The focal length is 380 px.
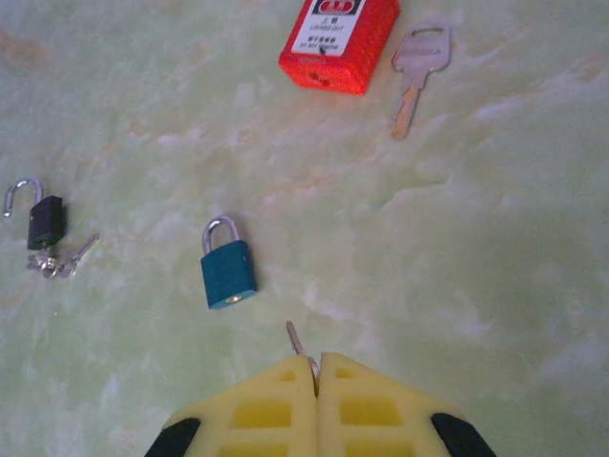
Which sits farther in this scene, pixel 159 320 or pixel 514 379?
pixel 159 320

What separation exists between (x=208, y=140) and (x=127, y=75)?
109 millimetres

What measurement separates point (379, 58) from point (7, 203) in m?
0.30

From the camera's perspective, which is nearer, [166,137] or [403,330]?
[403,330]

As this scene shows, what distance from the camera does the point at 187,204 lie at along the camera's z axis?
204 mm

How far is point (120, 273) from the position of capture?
217mm

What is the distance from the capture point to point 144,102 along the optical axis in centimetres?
24.6

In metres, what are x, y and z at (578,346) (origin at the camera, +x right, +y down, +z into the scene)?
(0.083, 0.035, 0.111)

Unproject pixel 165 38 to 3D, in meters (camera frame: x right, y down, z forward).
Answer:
(-0.094, -0.128, 0.252)

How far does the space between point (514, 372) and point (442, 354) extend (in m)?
0.02

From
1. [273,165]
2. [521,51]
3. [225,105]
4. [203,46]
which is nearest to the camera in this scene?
[521,51]

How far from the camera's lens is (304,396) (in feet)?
0.22

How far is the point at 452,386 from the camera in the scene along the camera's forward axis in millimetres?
124

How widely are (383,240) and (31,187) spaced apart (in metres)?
0.29

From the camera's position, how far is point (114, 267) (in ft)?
0.72

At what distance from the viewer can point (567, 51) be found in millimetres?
131

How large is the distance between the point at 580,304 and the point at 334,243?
3.40 inches

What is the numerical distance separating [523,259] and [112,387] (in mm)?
205

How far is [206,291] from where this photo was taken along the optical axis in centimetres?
17.0

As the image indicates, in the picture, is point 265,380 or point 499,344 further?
point 499,344

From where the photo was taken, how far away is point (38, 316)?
0.25 meters

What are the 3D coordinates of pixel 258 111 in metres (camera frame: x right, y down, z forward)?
(-0.024, -0.061, 0.195)

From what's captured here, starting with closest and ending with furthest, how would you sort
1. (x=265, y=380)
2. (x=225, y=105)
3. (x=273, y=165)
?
1. (x=265, y=380)
2. (x=273, y=165)
3. (x=225, y=105)
